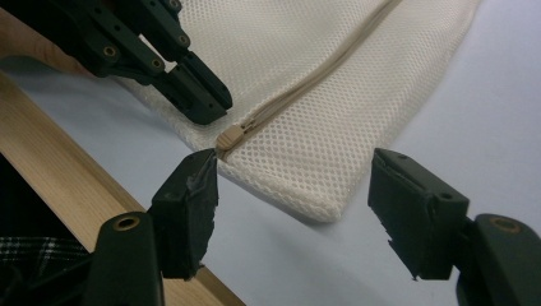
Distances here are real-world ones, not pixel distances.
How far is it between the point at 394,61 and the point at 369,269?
0.16m

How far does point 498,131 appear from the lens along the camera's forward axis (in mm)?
203

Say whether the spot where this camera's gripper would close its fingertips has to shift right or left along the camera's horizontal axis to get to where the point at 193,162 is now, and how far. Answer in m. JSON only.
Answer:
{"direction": "left", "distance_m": 0.033}

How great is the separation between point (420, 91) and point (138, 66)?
0.19 metres

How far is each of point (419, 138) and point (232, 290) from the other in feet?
0.51

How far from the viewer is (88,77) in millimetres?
201

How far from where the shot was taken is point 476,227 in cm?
6.4

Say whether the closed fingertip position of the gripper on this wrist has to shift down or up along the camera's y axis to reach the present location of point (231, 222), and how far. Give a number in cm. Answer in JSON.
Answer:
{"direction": "down", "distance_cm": 3.2}

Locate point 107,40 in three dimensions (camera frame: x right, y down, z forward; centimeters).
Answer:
(-7.8, -5.4, 13.3)

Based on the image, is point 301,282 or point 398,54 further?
point 398,54

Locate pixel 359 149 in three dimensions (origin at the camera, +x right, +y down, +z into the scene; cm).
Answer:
(5.5, -0.2, 17.3)

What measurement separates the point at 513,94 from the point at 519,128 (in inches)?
1.43

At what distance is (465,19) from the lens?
26.1 centimetres

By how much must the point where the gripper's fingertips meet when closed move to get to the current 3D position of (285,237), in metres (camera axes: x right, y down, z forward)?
(-0.001, 0.039, 0.037)

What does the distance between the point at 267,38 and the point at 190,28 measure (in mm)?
62

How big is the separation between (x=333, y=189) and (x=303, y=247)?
0.122 ft

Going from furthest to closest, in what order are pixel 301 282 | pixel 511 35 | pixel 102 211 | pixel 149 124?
pixel 511 35
pixel 149 124
pixel 102 211
pixel 301 282

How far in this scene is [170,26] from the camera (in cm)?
15.6

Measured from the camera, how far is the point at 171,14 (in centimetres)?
16.8

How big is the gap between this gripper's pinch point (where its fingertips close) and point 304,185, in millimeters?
51

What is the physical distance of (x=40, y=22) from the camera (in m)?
0.13

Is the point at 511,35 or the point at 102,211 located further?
the point at 511,35

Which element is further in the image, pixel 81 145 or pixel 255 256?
pixel 81 145

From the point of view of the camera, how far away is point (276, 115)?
0.18 metres

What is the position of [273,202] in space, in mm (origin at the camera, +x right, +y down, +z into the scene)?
(2, 28, 159)

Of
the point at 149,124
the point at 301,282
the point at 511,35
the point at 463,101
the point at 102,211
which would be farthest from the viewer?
the point at 511,35

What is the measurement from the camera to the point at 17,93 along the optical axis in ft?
0.64
